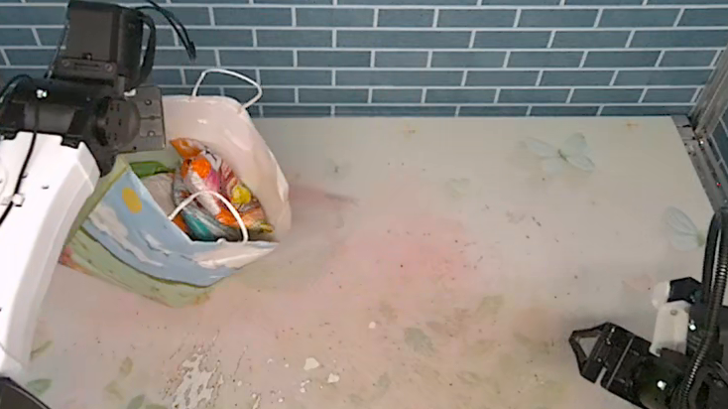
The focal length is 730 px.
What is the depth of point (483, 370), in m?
0.951
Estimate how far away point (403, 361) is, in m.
0.964
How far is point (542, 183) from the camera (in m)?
1.174
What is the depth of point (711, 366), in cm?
64.8
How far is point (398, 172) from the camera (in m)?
1.178
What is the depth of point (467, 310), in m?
1.013
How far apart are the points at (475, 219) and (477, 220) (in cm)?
0.7
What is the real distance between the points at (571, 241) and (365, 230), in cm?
30.8
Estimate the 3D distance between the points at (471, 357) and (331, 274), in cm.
22.5
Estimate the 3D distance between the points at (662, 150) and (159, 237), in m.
0.866
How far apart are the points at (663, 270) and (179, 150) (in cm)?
70.8
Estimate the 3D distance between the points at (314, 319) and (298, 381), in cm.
9.5
